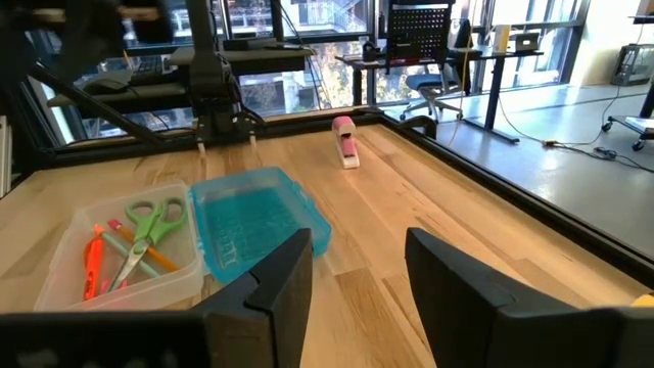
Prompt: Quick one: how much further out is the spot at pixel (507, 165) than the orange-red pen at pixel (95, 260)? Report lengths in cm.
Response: Roughly 223.3 cm.

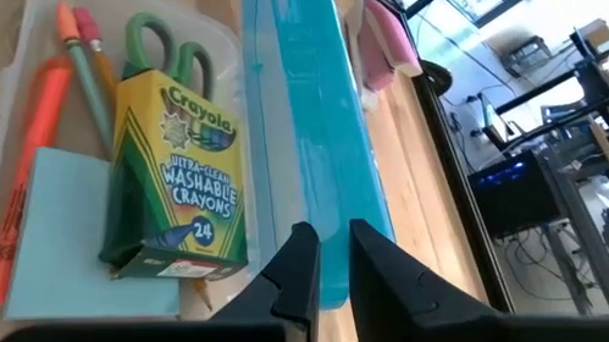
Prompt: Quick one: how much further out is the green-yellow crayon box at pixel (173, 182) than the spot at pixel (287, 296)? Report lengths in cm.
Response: Roughly 12.9 cm.

